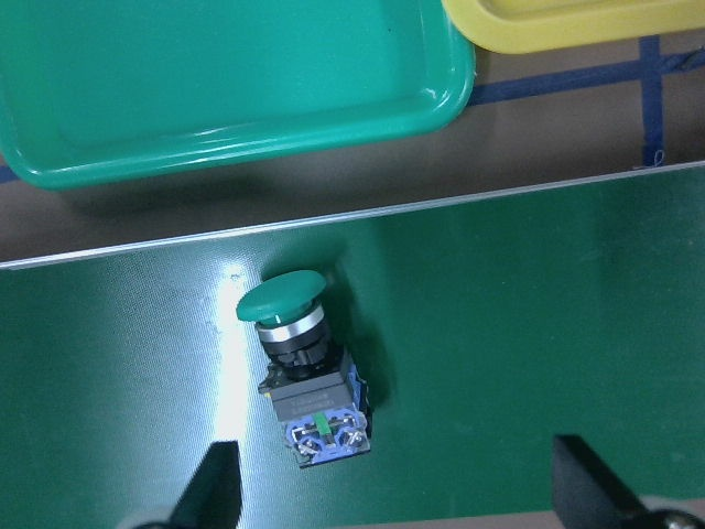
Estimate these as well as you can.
Q1. Depth ordering question: the spot at pixel [614, 376] in front of the spot at pixel [46, 152] relative to the camera?
A1. yes

Q2. Is the spot at pixel [235, 352] located more distant from the camera compared to the spot at pixel [33, 53]?
A2. no

Q3. Find the distance between the spot at pixel [302, 446] and the camera.
A3. Looks like 223 millimeters.

Q4. is the spot at pixel [346, 360] further away than 100 millimeters from cam
A4. yes

Q5. Estimate how far from the lens the spot at pixel [144, 252] is.
A5. Around 229 millimeters.

Q6. Checking: how far is the spot at pixel [33, 53] from the spot at pixel [144, 252]?
A6. Roughly 149 millimeters.

